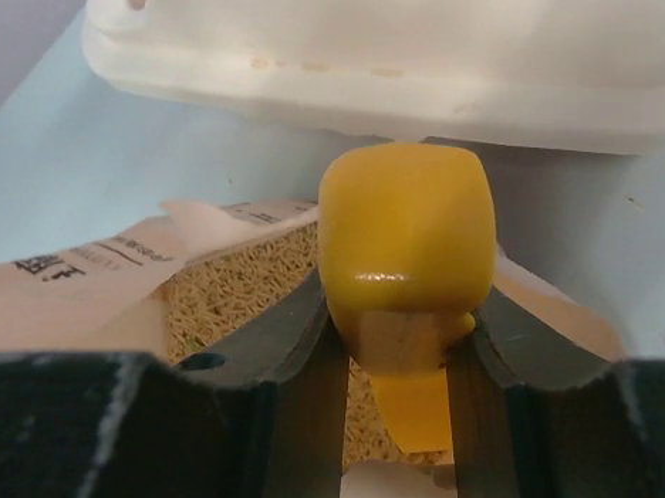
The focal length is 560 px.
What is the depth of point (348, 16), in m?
0.232
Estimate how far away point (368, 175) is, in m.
0.088
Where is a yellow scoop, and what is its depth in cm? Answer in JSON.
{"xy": [405, 207], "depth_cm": 8.5}
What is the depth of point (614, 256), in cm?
30.6
